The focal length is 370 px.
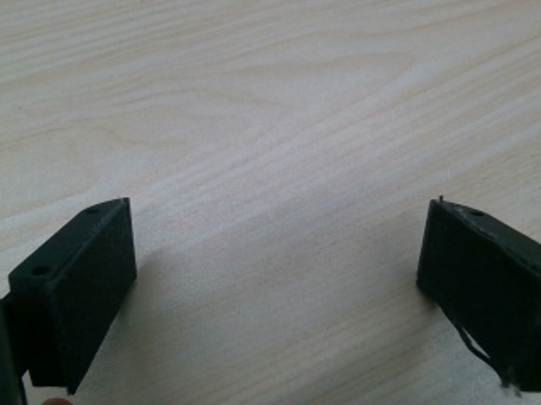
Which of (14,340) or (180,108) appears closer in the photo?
(14,340)

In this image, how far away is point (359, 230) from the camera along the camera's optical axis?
0.374 ft

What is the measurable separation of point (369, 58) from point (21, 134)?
13.5 centimetres

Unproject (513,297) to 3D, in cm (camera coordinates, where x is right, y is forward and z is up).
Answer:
(4.1, 6.5, -1.6)

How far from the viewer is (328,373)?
96 mm

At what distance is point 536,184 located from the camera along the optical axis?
12.5cm

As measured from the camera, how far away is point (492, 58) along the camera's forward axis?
15.2 centimetres

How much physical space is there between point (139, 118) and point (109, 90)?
20mm

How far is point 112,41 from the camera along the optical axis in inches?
5.84

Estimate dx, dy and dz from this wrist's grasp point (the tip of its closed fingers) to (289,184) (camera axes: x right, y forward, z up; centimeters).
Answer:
(0.4, 0.6, 1.3)

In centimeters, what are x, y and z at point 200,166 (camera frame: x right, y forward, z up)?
(-2.4, 12.1, 1.2)

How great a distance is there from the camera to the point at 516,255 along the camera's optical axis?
0.213 feet

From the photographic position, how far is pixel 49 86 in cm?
13.5

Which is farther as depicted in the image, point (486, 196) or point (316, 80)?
point (316, 80)

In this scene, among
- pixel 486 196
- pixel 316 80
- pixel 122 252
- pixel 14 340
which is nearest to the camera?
pixel 14 340

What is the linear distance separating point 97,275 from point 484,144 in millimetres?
129

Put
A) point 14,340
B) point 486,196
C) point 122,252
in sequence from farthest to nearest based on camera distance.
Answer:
1. point 486,196
2. point 122,252
3. point 14,340

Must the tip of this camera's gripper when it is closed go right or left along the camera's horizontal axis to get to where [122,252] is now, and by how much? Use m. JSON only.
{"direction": "left", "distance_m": 0.037}

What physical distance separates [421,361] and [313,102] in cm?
9.1

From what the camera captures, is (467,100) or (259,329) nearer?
(259,329)

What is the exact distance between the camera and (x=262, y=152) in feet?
0.410

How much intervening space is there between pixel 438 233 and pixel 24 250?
0.373ft

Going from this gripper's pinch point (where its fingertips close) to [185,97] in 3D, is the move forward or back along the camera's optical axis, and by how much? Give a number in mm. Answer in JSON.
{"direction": "forward", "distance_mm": 22}

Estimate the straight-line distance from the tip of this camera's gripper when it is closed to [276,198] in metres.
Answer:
0.009

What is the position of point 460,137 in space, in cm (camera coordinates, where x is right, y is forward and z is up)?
(6.6, 13.2, 2.3)

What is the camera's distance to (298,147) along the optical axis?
4.99 inches

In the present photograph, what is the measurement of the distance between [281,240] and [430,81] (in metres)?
0.088
